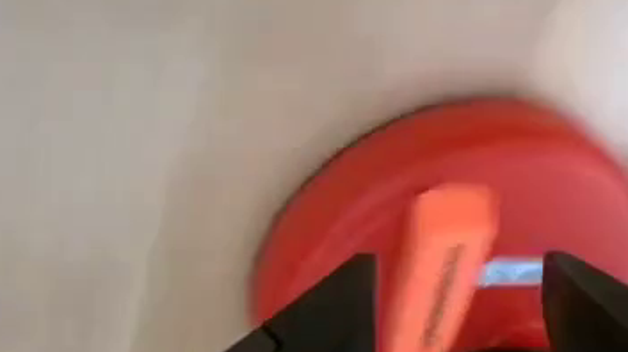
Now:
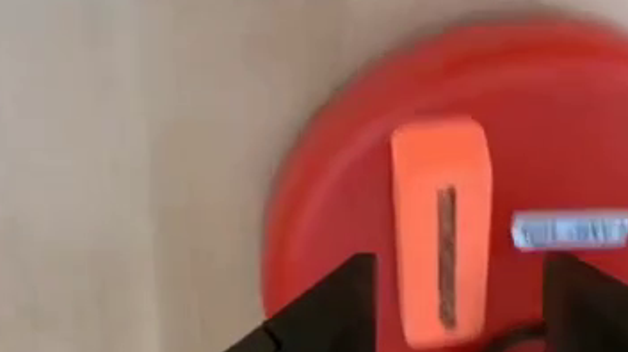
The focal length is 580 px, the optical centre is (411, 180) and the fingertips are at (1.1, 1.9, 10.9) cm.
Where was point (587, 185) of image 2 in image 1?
[543, 242]
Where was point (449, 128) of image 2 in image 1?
[467, 194]
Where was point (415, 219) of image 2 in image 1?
[425, 262]
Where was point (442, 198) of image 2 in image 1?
[451, 247]
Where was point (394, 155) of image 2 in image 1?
[418, 208]
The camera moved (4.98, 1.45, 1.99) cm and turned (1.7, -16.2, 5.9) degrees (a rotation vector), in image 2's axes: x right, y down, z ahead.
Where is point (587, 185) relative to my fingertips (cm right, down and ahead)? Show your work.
In image 1: (543, 242)
Lens distortion: small
With the camera's turn undone = (543, 242) rotated by (-1.7, 16.2, -5.9) degrees = (741, 243)
Disparity in x = 741 - 587 = 154 px
Pixels from centre = 741 - 411 = 330 px
Depth = (focal length * move right - pixels from centre * move ahead) / disparity = (580 * 4.98 - 330 * 1.99) / 154 = (2888.4 - 656.7) / 154 = 2231.7 / 154 = 14.5 cm
Right of the camera = (x - centre x) * depth / focal length = (587 - 411) * 14.5 / 580 = 4.4 cm
Down from the camera = (y - centre y) * depth / focal length = (185 - 180) * 14.5 / 580 = 0.1 cm
From the fingertips = (right, down, depth) - fingertips = (4.4, 0.1, 14.5) - (1.1, 1.9, 10.9) = (3.3, -1.8, 3.6) cm
Would the fingertips close on that exact spot? no
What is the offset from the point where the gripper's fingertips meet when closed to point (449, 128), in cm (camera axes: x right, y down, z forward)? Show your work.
In image 1: (467, 194)
Lens distortion: small
With the camera's turn undone = (467, 194) rotated by (-1.7, 16.2, -5.9) degrees = (644, 198)
Disparity in x = 644 - 449 = 195 px
Pixels from centre = 644 - 411 = 233 px
Depth = (focal length * move right - pixels from centre * move ahead) / disparity = (580 * 4.98 - 233 * 1.99) / 195 = (2888.4 - 463.67) / 195 = 2424.73 / 195 = 12.4 cm
Right of the camera = (x - centre x) * depth / focal length = (449 - 411) * 12.4 / 580 = 0.8 cm
Down from the camera = (y - centre y) * depth / focal length = (128 - 180) * 12.4 / 580 = -1.1 cm
From the fingertips = (right, down, depth) - fingertips = (0.8, -1.1, 12.4) - (1.1, 1.9, 10.9) = (-0.3, -3.0, 1.5) cm
Would the fingertips close on that exact spot? no
